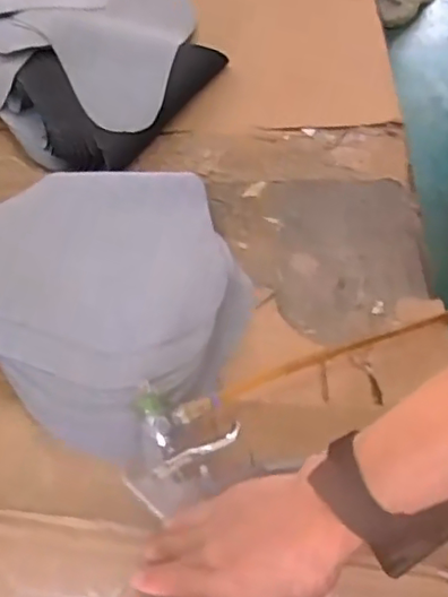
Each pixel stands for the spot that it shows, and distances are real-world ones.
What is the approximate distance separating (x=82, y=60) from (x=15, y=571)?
0.569 m

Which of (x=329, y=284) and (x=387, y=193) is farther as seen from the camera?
(x=387, y=193)

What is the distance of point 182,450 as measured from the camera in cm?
54.6

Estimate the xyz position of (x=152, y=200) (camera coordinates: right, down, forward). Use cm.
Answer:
(-7.8, -10.6, 69.3)

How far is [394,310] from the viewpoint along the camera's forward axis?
27.01 inches

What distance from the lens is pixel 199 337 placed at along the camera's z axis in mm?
600

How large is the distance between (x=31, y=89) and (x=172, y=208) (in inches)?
9.41

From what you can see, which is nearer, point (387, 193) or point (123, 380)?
point (123, 380)

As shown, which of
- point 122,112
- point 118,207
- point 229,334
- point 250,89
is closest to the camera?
point 229,334

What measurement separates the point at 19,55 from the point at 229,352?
17.76 inches

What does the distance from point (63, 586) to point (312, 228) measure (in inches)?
17.11

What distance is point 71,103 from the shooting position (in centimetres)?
74.5

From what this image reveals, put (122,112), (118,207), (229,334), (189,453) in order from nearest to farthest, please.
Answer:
1. (189,453)
2. (229,334)
3. (118,207)
4. (122,112)

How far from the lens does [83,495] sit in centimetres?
56.7

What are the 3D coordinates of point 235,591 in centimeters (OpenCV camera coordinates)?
(0.7, 19.8, 45.0)

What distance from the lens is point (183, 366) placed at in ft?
1.930

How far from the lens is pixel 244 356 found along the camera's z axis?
1.982ft

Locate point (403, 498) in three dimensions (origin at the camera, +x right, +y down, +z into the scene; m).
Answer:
(0.100, 0.112, 0.383)

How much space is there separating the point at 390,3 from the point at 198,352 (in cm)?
178.5

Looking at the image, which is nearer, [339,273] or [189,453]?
[189,453]

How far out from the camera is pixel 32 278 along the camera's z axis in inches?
24.68

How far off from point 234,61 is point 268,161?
17.8 centimetres

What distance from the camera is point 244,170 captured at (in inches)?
30.34
